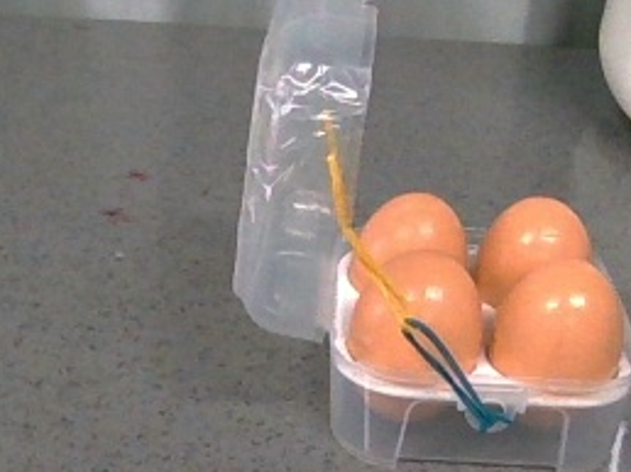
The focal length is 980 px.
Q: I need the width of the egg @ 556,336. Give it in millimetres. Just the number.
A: 39
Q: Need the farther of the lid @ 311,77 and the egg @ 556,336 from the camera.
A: egg
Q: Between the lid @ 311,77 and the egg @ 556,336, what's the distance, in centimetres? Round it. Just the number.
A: 11
